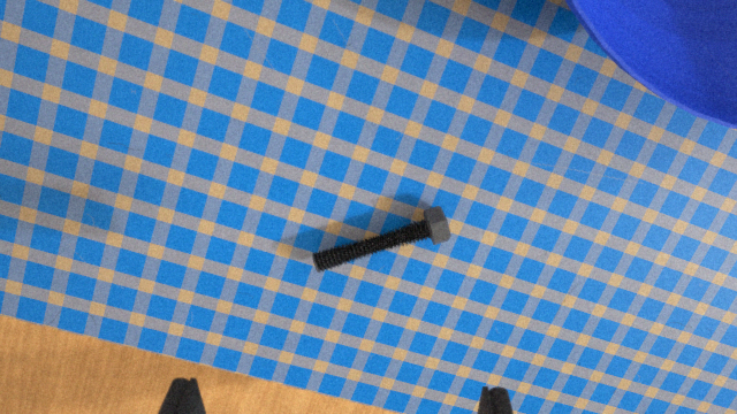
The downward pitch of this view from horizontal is 72 deg.
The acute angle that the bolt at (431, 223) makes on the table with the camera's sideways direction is 16 deg.
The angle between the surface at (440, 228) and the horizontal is 2 deg.
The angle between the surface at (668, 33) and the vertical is 49 deg.
